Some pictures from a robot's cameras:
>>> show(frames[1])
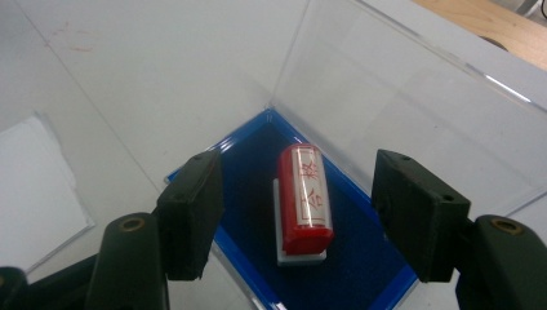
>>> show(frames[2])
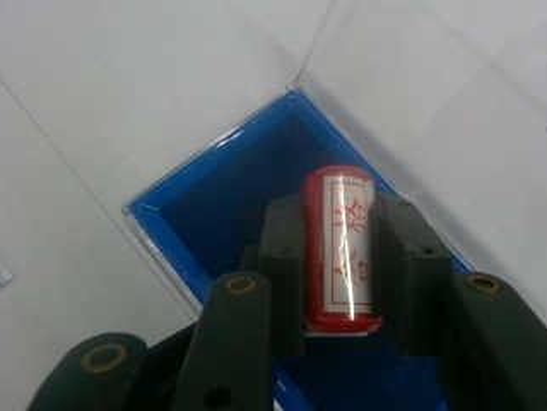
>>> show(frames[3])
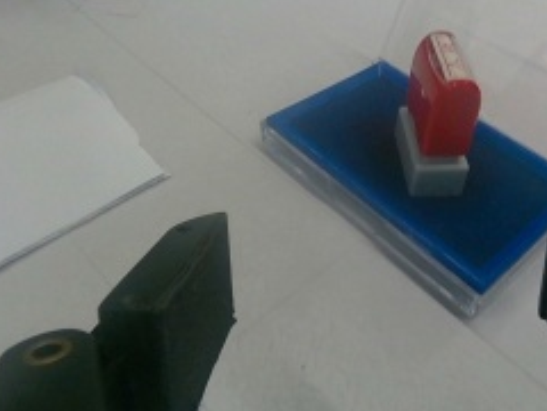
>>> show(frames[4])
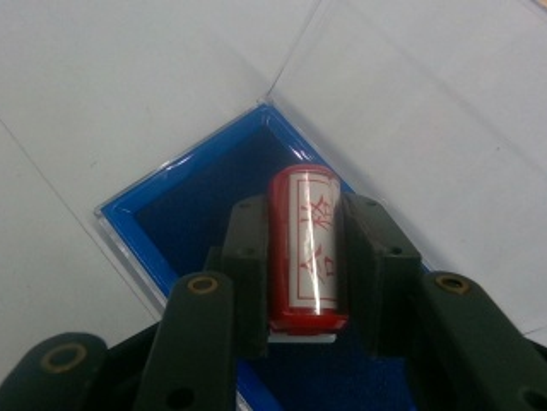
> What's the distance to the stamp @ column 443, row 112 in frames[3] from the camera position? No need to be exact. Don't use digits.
one hundred eighty-four millimetres
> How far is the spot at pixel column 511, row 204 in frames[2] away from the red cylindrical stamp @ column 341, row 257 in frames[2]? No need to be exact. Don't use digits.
one hundred nineteen millimetres
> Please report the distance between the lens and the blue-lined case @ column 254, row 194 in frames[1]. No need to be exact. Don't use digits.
one hundred sixty-four millimetres
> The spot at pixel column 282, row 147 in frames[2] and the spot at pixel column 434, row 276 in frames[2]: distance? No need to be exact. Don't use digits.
ninety-two millimetres
